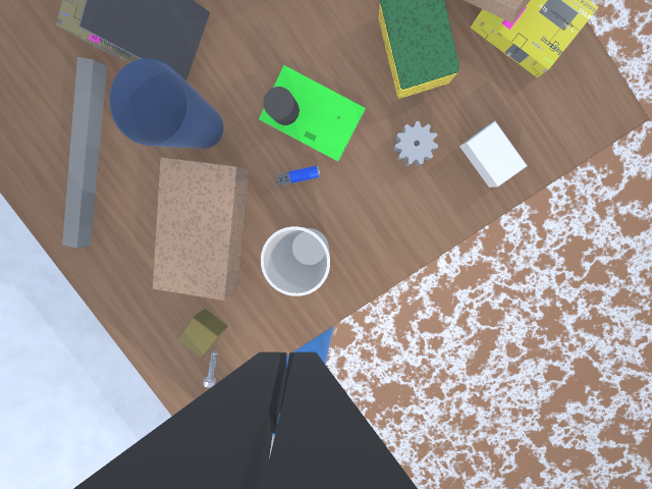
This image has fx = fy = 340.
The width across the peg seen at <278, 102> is 3.3 cm.
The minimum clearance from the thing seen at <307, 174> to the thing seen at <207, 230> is 3.7 cm.
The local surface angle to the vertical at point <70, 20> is 90 degrees.
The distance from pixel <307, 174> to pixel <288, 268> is 11.2 cm.
